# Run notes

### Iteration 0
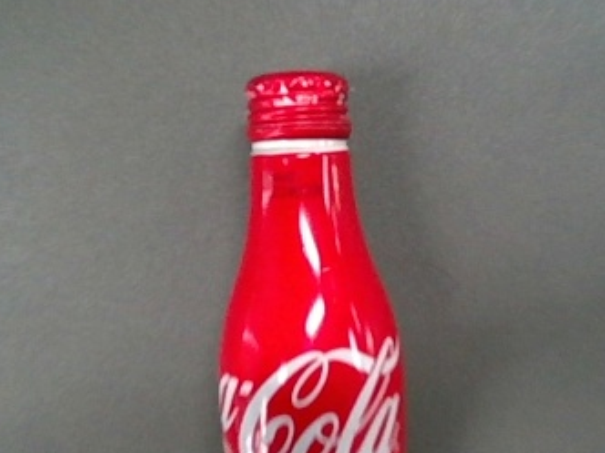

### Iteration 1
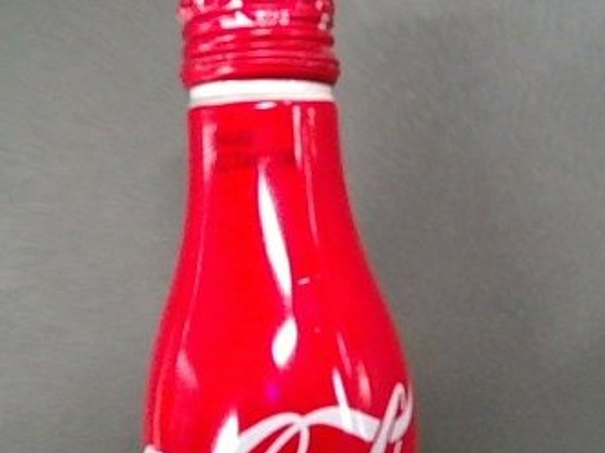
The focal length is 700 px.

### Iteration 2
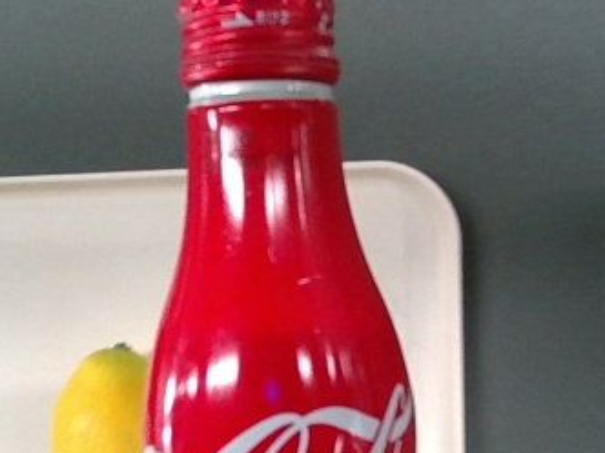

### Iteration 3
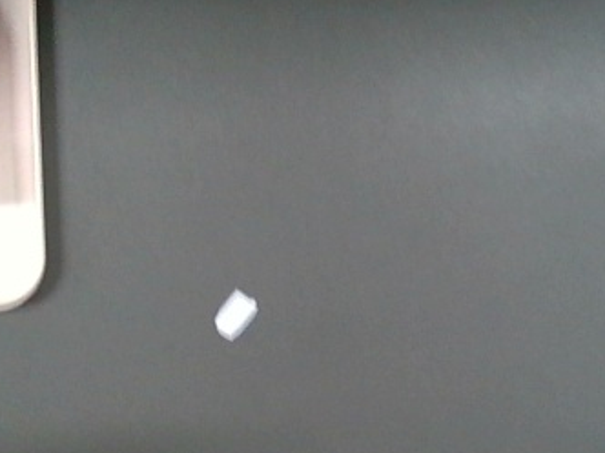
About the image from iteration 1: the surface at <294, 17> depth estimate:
4.3in.
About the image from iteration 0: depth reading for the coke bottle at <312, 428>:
6.3in.
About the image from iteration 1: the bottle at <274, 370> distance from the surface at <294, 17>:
2.1in.
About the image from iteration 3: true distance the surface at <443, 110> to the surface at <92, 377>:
12.3in.
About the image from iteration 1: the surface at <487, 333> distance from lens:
7.0in.
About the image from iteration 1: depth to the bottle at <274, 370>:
4.0in.
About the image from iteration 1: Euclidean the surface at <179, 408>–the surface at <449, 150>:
4.0in.
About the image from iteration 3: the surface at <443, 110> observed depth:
19.4in.
